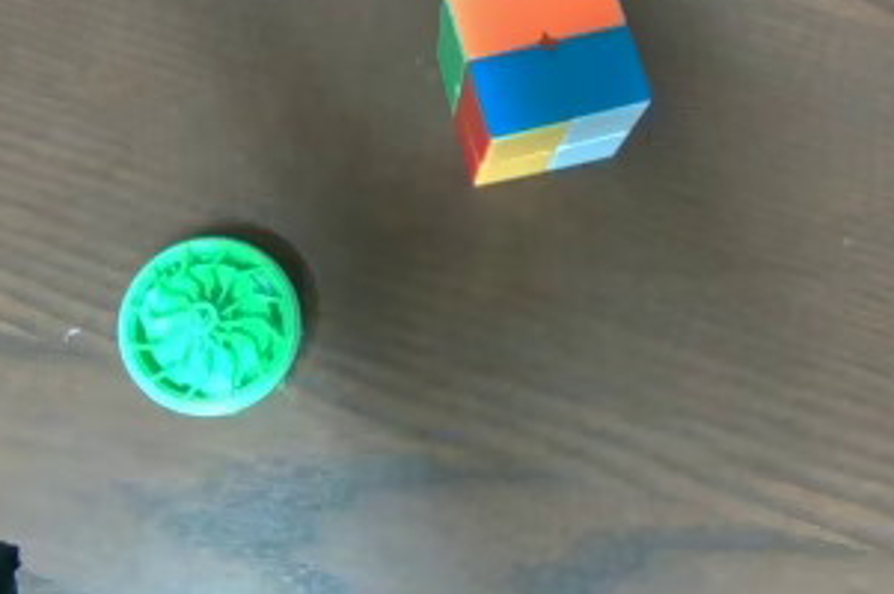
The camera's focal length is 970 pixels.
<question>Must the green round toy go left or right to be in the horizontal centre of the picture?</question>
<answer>right</answer>
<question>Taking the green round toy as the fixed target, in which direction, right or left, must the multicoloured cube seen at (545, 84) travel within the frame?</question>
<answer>left</answer>
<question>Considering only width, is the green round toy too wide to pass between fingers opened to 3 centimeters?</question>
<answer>yes</answer>
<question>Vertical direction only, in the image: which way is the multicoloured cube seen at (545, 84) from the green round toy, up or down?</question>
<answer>up</answer>
